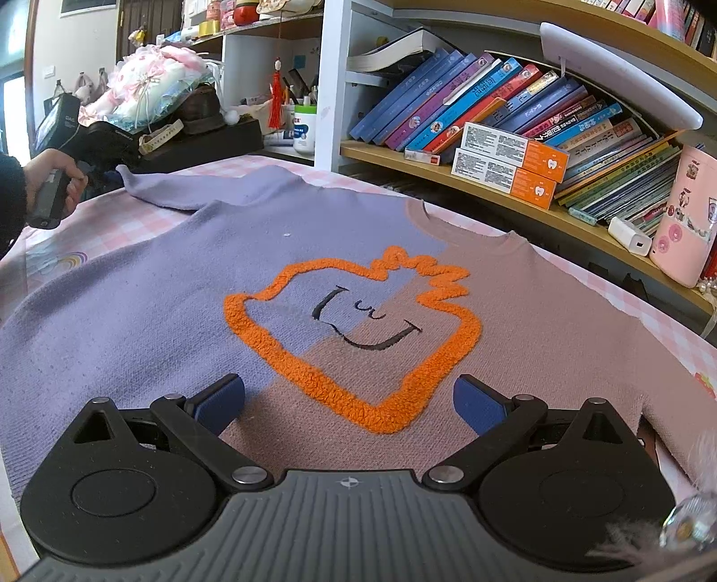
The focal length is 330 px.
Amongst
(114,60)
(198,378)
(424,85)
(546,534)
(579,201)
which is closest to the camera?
(546,534)

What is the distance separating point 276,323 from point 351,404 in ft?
0.232

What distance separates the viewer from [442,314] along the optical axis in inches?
8.75

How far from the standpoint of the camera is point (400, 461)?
12.9 cm

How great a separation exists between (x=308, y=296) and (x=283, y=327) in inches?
1.57

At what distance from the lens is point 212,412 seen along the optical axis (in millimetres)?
98

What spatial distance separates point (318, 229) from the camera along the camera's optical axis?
31.0 cm

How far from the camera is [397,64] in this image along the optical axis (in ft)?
1.380

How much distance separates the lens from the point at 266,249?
273 millimetres

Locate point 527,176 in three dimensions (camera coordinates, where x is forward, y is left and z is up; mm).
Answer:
(364, -231, 156)

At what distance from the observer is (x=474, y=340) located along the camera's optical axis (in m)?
0.202

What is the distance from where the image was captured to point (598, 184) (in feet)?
1.126

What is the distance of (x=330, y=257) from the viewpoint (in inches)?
10.74

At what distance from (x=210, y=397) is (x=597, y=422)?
0.117 m

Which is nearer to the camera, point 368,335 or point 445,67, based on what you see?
point 368,335

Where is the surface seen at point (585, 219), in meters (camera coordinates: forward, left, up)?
(0.355, -0.318, 0.105)

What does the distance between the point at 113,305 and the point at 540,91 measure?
0.544 m

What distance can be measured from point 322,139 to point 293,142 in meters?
0.145

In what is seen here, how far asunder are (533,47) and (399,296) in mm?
472

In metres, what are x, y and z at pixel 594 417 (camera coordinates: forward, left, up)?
(0.069, -0.068, -0.033)

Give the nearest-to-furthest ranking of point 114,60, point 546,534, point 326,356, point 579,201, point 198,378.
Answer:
point 546,534, point 198,378, point 326,356, point 579,201, point 114,60

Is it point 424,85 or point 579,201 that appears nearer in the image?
point 579,201

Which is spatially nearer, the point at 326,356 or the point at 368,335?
the point at 326,356
